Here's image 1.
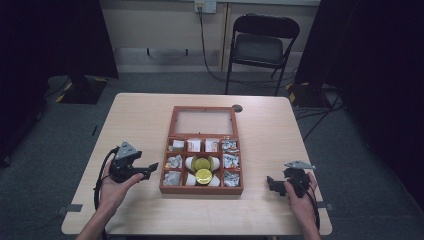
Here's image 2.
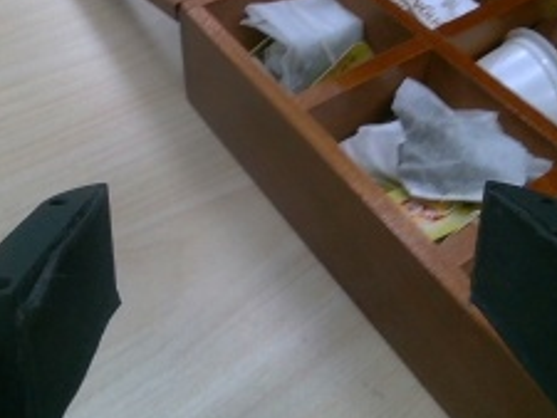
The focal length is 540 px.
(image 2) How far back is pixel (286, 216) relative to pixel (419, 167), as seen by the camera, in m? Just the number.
0.036
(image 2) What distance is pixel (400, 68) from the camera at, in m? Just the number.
0.182
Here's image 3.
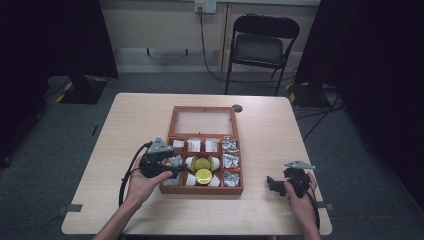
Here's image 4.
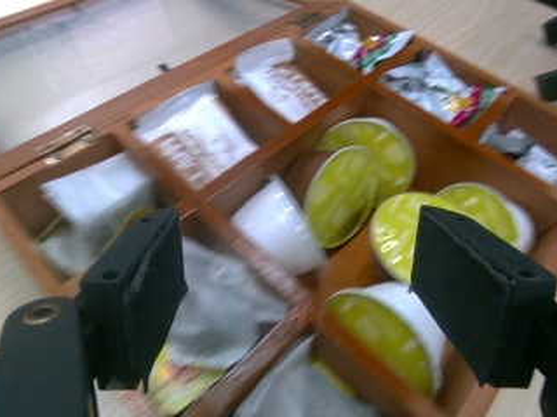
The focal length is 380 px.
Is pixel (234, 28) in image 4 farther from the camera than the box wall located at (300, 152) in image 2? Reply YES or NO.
YES.
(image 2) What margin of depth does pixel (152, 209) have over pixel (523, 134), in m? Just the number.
0.031
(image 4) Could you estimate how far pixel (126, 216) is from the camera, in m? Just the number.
0.163
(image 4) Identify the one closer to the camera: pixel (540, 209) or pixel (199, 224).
pixel (199, 224)
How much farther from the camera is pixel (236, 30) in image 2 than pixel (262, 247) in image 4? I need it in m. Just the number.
0.041
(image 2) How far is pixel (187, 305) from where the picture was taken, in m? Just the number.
0.183
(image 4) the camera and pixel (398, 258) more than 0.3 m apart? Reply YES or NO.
NO.
